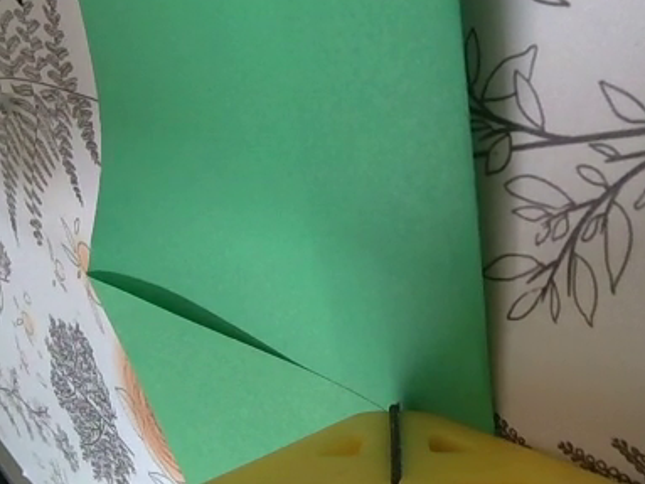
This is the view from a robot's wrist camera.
**Which would the camera see as farther away: pixel x=209, y=403 or pixel x=501, y=272?**
Pixel x=209, y=403.

**How far is it from pixel x=544, y=400 over to the green paper sheet at x=266, y=90 (m)?**
Around 0.055 meters.

**What distance separates the green paper sheet at x=266, y=90 from the camera (m)?**
Around 0.093 meters.

**What's the camera depth reading for pixel x=453, y=356 (m)?**
Around 0.082 meters.

**Camera distance of pixel x=544, y=400 (m)?**
Around 0.074 meters.

**From this vantage point, how far off is pixel x=329, y=61 (m)?**
Around 0.081 meters.

**How far is pixel x=410, y=365 from where the picture was taken (m)?**
Around 0.088 meters.

**Could you estimate how far pixel x=484, y=319 is from the camera (m)?**
Around 0.076 meters.

